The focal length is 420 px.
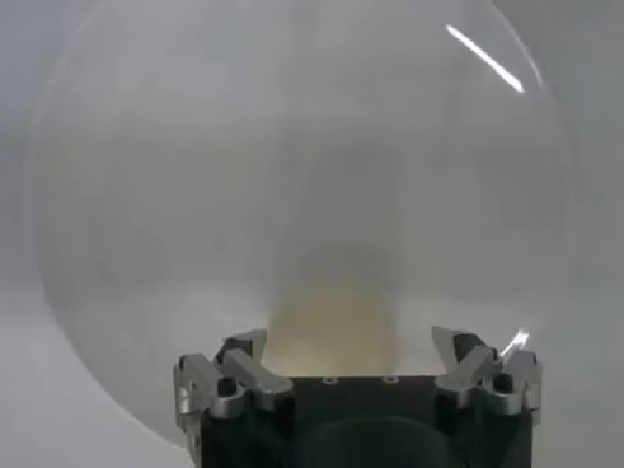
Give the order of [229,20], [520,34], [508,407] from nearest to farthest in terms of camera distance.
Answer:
[508,407]
[229,20]
[520,34]

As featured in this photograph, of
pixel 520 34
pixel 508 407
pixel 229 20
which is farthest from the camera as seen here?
pixel 520 34

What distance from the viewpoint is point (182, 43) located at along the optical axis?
241 mm

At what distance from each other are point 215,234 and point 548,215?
8.56 inches

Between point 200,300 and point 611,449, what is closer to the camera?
point 200,300

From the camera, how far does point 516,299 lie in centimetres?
27.4

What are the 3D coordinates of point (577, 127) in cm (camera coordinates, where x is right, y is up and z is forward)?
(18.1, 7.2, 27.7)

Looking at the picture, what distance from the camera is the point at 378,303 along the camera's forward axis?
0.872 ft

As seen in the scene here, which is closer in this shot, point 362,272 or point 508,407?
point 508,407

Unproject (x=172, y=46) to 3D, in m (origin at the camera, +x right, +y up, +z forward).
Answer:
(-0.078, 0.105, 0.240)

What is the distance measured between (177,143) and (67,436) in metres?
0.187

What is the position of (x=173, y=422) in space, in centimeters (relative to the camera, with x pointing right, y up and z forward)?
(-8.3, -11.4, 25.3)

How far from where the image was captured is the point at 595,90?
27.7 cm

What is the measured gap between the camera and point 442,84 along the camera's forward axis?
26.2cm

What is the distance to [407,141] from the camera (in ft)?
0.864

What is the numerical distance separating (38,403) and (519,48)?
36.4cm

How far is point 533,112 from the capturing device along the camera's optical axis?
26.6 cm

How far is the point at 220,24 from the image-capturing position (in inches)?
9.56

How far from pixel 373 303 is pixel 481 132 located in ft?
0.426

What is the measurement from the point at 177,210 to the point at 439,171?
0.164m

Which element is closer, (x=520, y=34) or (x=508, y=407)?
(x=508, y=407)

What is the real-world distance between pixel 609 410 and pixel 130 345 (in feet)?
1.073

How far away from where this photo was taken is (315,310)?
0.863 feet
